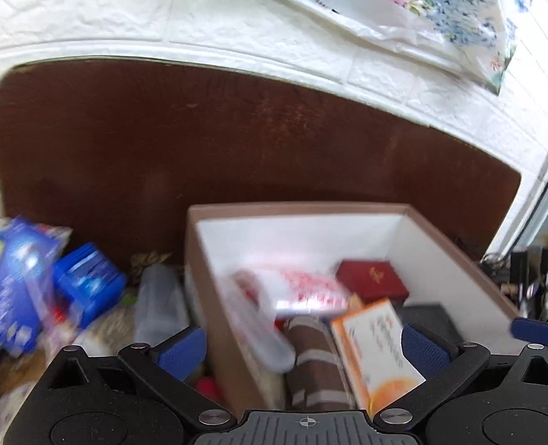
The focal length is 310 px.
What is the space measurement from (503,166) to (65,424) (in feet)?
2.18

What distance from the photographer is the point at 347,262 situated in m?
0.41

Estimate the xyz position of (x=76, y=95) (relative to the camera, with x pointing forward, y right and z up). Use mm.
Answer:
(223, -181, 119)

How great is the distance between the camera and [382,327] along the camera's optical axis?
0.930 ft

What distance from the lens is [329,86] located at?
1.079 ft

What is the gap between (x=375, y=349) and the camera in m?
0.27

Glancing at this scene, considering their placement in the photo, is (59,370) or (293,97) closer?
(59,370)

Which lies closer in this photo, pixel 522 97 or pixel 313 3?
pixel 313 3

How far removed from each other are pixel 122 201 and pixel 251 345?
193 mm

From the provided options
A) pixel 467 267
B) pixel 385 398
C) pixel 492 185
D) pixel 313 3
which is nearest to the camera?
pixel 385 398

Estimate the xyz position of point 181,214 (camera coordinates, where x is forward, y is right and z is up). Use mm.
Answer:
(327, -100, 10)

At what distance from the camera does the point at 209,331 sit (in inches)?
9.52

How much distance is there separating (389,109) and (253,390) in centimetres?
34.1

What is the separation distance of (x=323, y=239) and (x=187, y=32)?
286mm

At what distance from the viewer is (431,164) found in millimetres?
407

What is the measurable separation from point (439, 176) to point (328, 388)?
35.8 cm

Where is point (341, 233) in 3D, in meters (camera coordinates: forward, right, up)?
(0.388, 0.085, -0.013)

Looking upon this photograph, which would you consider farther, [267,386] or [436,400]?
[267,386]

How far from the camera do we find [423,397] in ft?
0.20

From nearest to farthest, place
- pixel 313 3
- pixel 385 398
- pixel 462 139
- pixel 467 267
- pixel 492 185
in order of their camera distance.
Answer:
pixel 385 398, pixel 313 3, pixel 467 267, pixel 462 139, pixel 492 185

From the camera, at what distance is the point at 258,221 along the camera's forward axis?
0.32m

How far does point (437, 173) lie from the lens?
0.42 metres

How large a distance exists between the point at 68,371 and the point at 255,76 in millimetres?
278
